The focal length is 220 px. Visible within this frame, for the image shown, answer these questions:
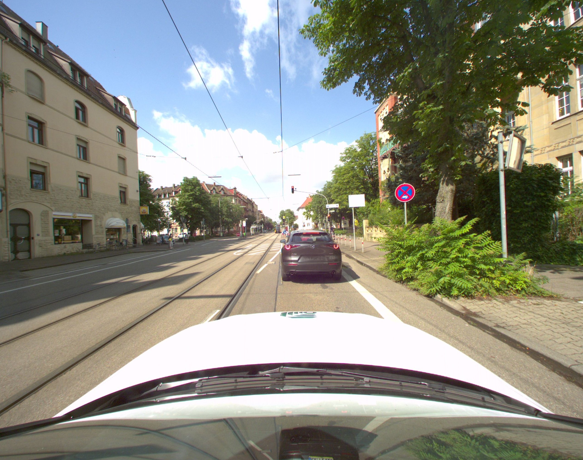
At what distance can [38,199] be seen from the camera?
17091mm

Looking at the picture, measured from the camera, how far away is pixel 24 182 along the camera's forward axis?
16.2 m

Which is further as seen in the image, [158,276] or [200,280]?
[158,276]

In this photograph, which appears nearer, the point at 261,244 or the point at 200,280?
the point at 200,280

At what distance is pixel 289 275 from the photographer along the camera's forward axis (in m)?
6.07

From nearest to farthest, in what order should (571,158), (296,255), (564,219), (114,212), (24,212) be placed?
(296,255) → (564,219) → (571,158) → (24,212) → (114,212)

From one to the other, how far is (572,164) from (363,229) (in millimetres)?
13472

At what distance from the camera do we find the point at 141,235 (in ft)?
94.7

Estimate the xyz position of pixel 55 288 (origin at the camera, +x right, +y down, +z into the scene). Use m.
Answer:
(-7.61, 1.87, 7.35)

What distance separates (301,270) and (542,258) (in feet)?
25.1

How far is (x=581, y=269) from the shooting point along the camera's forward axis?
5702 millimetres

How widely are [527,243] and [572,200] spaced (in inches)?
213

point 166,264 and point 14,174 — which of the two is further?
point 14,174

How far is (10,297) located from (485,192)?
49.7 feet

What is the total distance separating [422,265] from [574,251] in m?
5.33

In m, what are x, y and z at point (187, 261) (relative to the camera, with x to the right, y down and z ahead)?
(-5.58, 1.69, 12.06)

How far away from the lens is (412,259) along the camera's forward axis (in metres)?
5.75

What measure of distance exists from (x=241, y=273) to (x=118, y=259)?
48.2ft

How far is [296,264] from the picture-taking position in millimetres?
6120

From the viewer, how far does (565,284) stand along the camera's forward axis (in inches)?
183

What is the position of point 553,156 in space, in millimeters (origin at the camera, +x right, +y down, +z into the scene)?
(13185, -3670, 10853)

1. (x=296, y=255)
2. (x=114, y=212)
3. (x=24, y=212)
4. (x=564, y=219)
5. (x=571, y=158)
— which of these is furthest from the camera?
(x=114, y=212)

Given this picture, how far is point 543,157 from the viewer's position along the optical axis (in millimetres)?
11278
